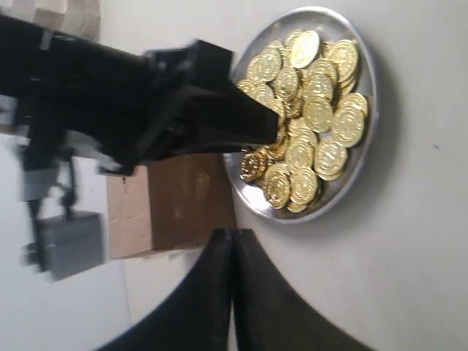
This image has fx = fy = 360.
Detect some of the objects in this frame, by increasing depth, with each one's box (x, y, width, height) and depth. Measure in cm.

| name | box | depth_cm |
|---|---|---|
| gold coin | [338, 93, 30, 24] | 28.7 |
| gold coin | [331, 106, 33, 42] | 29.2 |
| gold coin | [325, 40, 33, 43] | 29.8 |
| gold coin | [314, 137, 33, 39] | 30.7 |
| round metal tray | [224, 7, 155, 217] | 31.2 |
| gold coin | [306, 58, 32, 28] | 31.3 |
| gold coin | [303, 73, 30, 28] | 31.6 |
| gold coin | [303, 97, 30, 36] | 31.9 |
| gold coin | [290, 167, 28, 38] | 32.5 |
| gold coin | [291, 31, 29, 37] | 33.2 |
| gold coin | [285, 140, 29, 32] | 33.5 |
| gold coin | [263, 173, 27, 36] | 34.9 |
| gold coin | [274, 67, 24, 35] | 35.3 |
| gold coin | [268, 99, 17, 28] | 36.3 |
| gold coin | [258, 48, 24, 34] | 37.1 |
| gold coin | [254, 84, 20, 23] | 38.0 |
| brown cardboard box | [107, 154, 128, 104] | 38.4 |
| gold coin | [240, 151, 27, 30] | 38.5 |
| gold coin | [246, 56, 17, 28] | 39.2 |
| gold coin | [237, 80, 19, 18] | 40.0 |

